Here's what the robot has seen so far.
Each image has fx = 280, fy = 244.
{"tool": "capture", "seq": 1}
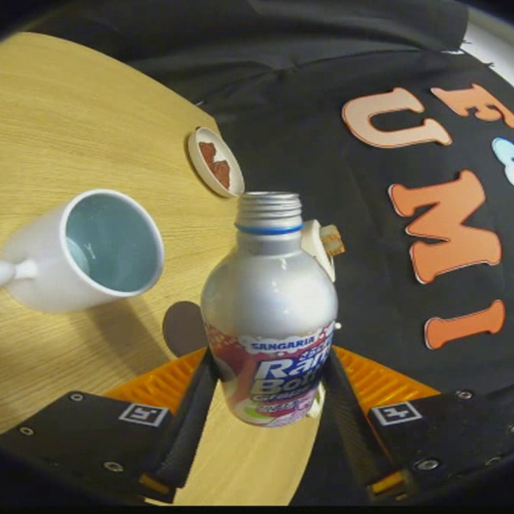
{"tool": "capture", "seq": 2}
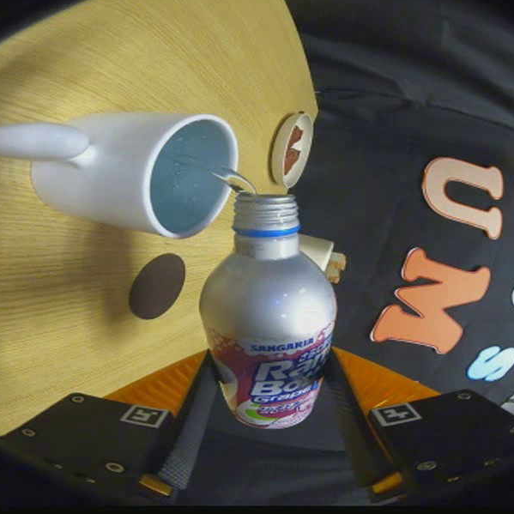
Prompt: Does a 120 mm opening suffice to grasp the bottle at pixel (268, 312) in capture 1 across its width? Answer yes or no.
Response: Yes

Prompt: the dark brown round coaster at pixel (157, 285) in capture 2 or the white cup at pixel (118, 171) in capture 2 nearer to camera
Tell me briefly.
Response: The white cup, by the look of it.

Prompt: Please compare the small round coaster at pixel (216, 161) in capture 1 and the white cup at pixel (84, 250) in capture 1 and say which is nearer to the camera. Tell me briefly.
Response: The white cup is in front.

